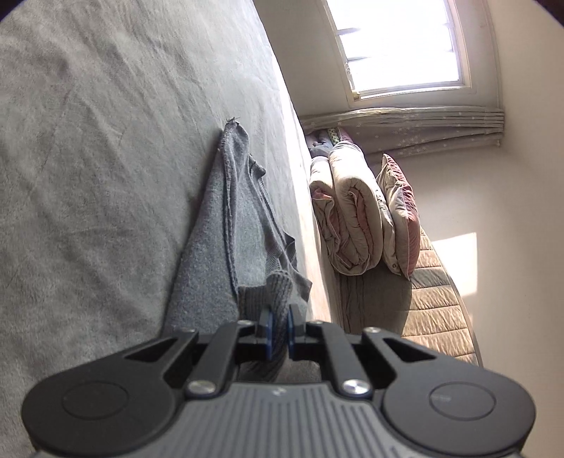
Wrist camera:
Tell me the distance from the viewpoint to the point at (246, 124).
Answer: roughly 40.2 cm
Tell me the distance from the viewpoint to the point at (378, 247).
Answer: roughly 116.8 cm
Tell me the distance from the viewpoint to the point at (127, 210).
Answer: roughly 13.4 cm
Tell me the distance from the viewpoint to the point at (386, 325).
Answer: roughly 109.8 cm
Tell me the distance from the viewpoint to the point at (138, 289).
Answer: roughly 13.3 cm
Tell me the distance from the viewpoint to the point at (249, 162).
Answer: roughly 35.2 cm
